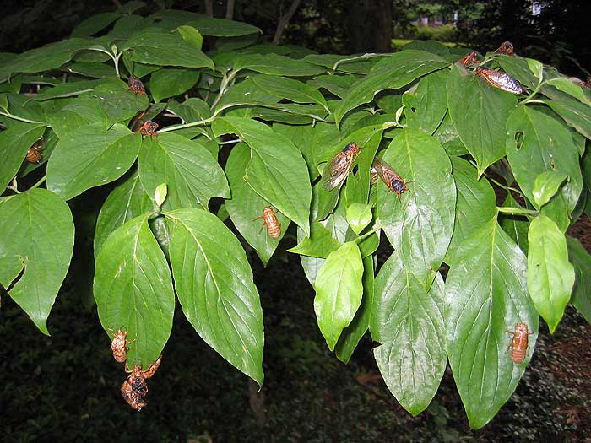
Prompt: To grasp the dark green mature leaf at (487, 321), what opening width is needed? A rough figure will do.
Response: 5 cm.

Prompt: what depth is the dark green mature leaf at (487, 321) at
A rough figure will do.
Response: 51 cm.

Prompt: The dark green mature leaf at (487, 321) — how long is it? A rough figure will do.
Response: 12 cm.

